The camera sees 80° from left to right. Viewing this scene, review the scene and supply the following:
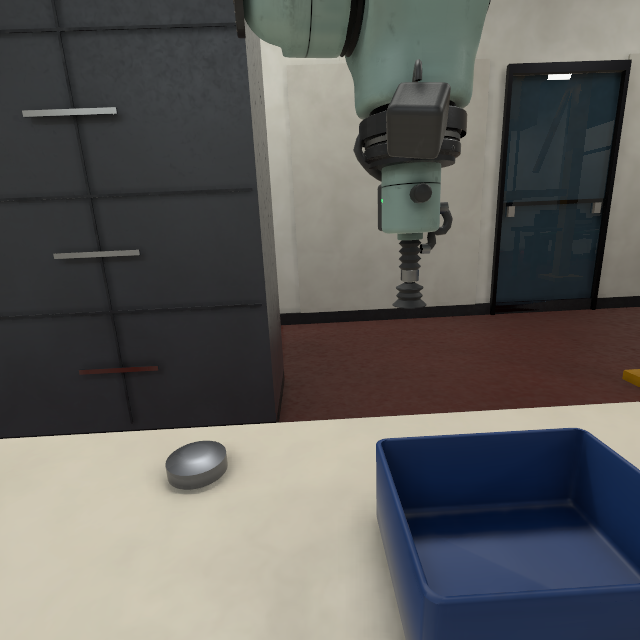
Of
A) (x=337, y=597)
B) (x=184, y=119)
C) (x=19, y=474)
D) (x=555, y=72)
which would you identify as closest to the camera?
(x=337, y=597)

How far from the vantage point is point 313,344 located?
3296 millimetres

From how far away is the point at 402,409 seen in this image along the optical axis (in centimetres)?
210.8

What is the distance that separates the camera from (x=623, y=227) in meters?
3.85

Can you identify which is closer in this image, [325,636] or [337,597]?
[325,636]

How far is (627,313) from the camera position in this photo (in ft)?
12.55

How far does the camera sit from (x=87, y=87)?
1.49 m

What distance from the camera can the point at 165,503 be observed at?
40.4 cm

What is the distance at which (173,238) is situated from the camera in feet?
5.39

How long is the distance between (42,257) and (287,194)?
241.5cm

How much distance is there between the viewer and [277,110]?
348.7 centimetres

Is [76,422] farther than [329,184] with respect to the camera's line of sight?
No

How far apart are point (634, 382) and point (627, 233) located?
2389mm

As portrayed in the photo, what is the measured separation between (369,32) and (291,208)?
363.1 centimetres

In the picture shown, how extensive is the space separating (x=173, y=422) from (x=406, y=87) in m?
1.96

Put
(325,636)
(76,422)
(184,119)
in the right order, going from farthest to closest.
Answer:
(76,422) → (184,119) → (325,636)

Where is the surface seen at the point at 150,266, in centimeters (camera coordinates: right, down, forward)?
(-75.1, -23.7, 167.0)

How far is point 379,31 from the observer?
21.3 centimetres

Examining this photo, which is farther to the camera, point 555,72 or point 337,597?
point 555,72

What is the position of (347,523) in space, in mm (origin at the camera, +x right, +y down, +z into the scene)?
(27, 198, 366)

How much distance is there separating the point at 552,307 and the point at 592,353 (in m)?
1.36

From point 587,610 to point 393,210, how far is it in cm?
25.6

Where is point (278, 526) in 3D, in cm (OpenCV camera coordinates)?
(-4.0, 20.1, 36.6)
